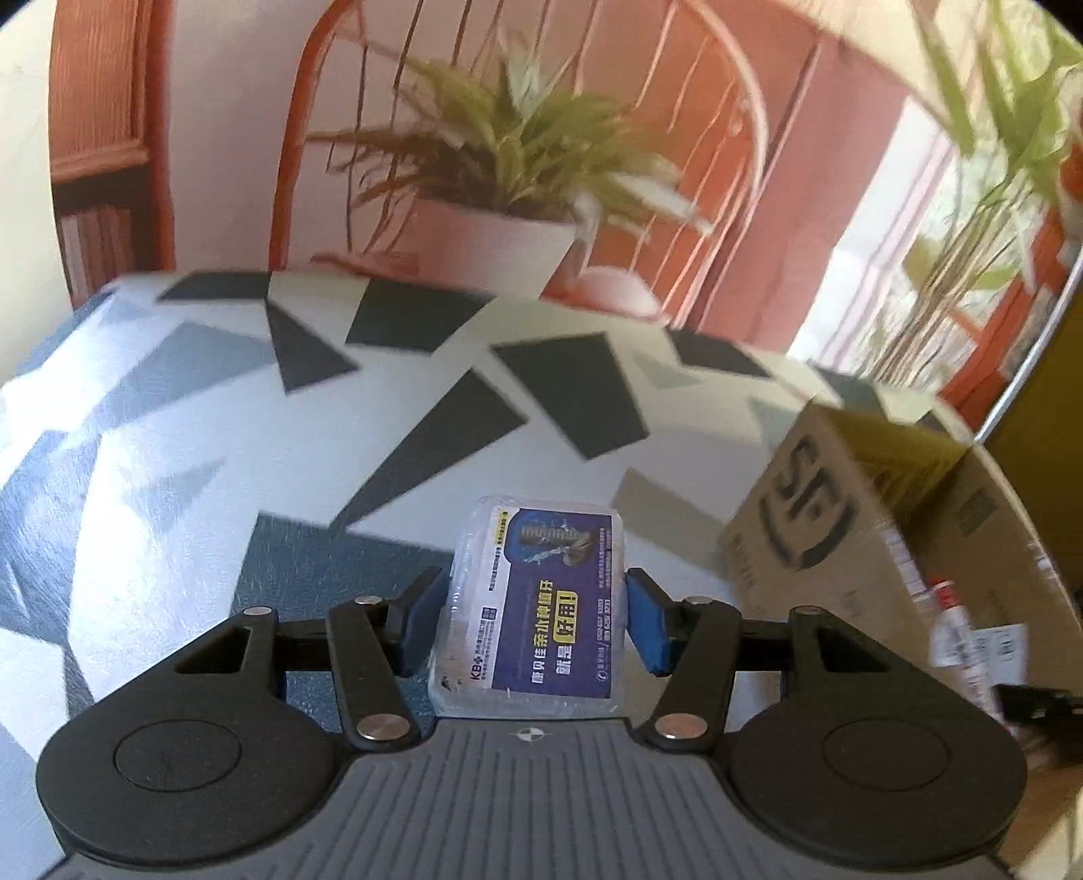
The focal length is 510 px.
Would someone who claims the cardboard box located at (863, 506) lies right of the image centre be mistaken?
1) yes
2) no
2)
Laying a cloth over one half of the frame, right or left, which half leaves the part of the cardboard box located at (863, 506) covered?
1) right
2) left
1)
